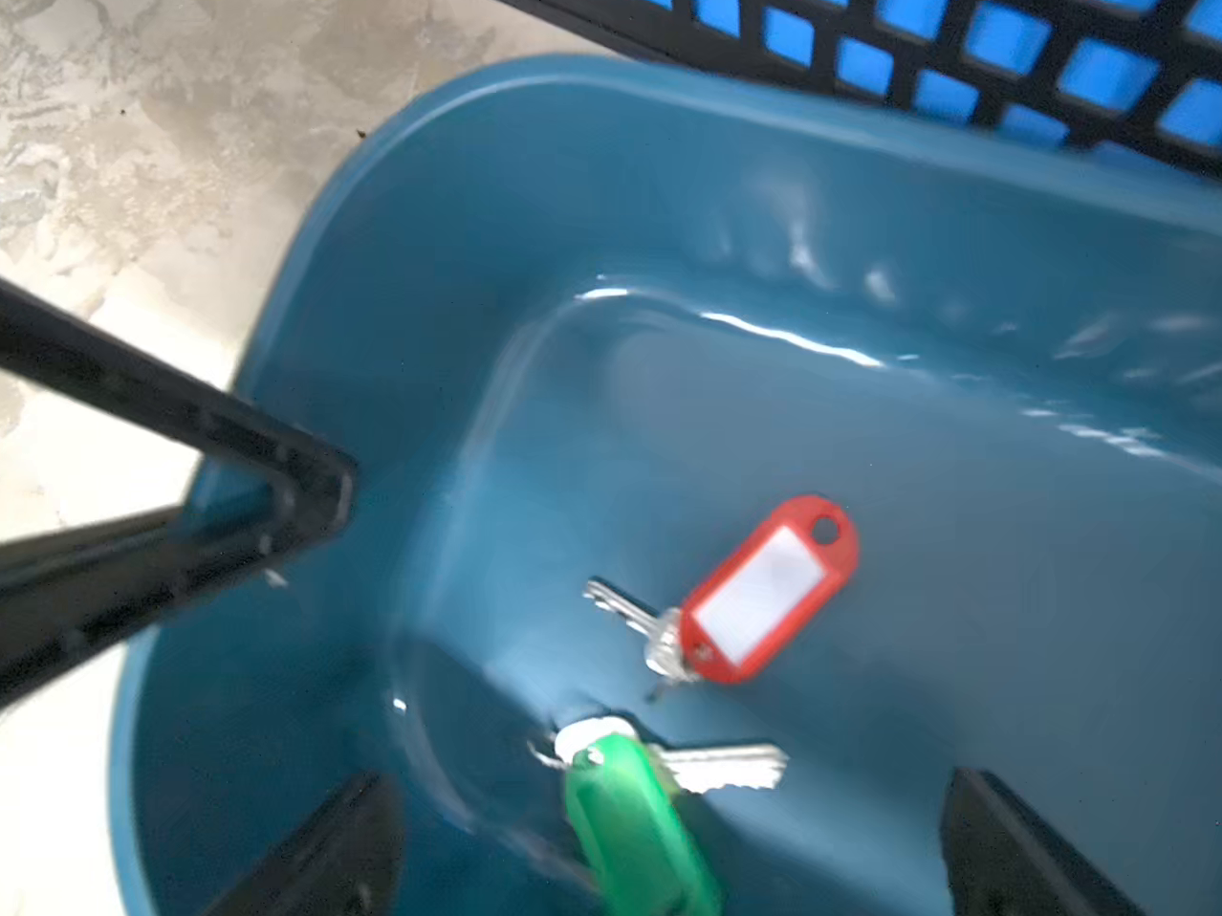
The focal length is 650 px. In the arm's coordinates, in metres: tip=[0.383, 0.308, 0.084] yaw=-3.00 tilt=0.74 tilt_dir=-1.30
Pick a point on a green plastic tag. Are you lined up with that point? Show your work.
Green plastic tag: pixel (664, 900)
Going straight down, the gripper lands at: (703, 745)
Gap right in the picture ≈ -0.008 m
Gap up in the picture ≈ -0.031 m
Picture right, in the arm's axes = (cos(yaw), sin(yaw)) = (cos(-3.00), sin(-3.00)) = (-0.990, -0.141)
Picture up, in the arm's axes = (-sin(yaw), cos(yaw)) = (0.141, -0.990)
Move = gap right × picture right + gap up × picture up = -0.008 × (-0.990, -0.141) + (-0.031) × (0.141, -0.990) = (0.004, 0.032) m
Target = tip + move = (0.383, 0.308) + (0.004, 0.032) = (0.387, 0.340) m
Distance to move = √(0.004² + 0.032²) = 0.032 m
Lined up (within 0.02 m)? 0.032 ≥ 0.02, so no
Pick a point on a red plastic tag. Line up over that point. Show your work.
Red plastic tag: pixel (791, 565)
Going straight down, the gripper lands at: (703, 745)
Gap right in the picture ≈ 0.023 m
Gap up in the picture ≈ 0.039 m
Picture right, in the arm's axes = (cos(yaw), sin(yaw)) = (cos(-3.00), sin(-3.00)) = (-0.990, -0.141)
Picture up, in the arm's axes = (-sin(yaw), cos(yaw)) = (0.141, -0.990)
Move = gap right × picture right + gap up × picture up = 0.023 × (-0.990, -0.141) + 0.039 × (0.141, -0.990) = (-0.017, -0.042) m
Target = tip + move = (0.383, 0.308) + (-0.017, -0.042) = (0.366, 0.266) m
Distance to move = √((-0.017)² + (-0.042)²) = 0.045 m
Lined up already (within 0.02 m)? 0.045 ≥ 0.02, so no
